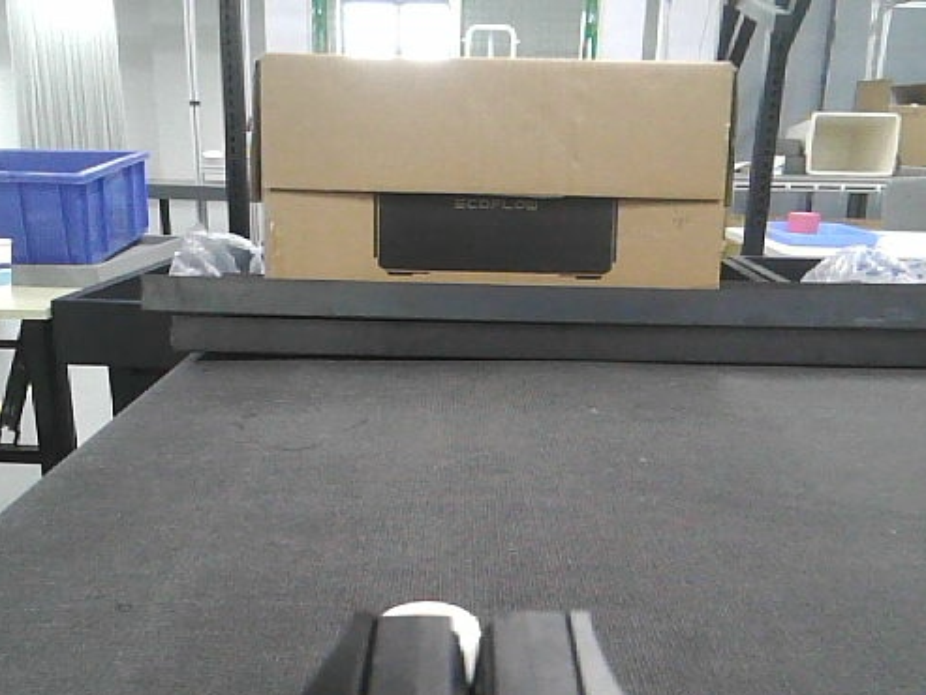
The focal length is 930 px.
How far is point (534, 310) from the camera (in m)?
0.908
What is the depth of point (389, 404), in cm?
79.5
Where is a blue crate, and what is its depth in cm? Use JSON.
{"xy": [68, 205], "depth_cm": 142.9}
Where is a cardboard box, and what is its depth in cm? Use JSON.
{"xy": [509, 139], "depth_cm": 89.2}
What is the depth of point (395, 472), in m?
0.645
